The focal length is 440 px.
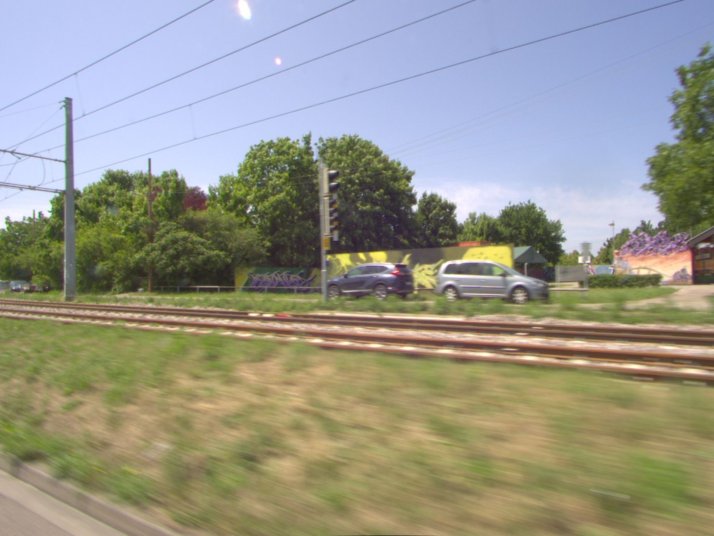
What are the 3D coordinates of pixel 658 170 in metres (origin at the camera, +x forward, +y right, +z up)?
(21.54, 15.45, 4.78)

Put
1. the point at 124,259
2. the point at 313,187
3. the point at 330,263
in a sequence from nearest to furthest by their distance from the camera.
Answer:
the point at 330,263 → the point at 124,259 → the point at 313,187

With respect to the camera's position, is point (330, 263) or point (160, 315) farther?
point (330, 263)

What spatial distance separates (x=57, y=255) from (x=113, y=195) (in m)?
10.8

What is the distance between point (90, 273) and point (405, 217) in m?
30.1

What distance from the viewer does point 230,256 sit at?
34749 millimetres

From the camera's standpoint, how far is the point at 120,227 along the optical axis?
136ft

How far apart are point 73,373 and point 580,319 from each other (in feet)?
30.3

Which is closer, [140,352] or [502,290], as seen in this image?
[140,352]

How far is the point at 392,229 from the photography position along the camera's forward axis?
42.9m

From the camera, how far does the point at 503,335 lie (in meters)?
7.99

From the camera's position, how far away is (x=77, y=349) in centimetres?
618

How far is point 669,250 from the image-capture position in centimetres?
3702

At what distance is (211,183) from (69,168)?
14239 millimetres

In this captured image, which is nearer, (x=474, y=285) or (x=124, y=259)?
(x=474, y=285)

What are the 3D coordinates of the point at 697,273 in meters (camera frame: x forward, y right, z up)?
(36.64, 29.88, -0.46)

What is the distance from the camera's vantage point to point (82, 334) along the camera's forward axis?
703 cm

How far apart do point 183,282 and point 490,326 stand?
30471 mm

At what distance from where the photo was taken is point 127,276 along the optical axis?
39.0 metres

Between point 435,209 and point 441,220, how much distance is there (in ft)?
4.79

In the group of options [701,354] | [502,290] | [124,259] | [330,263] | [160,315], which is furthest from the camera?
[124,259]

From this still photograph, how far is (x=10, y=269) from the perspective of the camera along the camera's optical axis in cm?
6678

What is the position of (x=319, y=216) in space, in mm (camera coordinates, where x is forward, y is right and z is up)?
(40711, -3403, 4568)
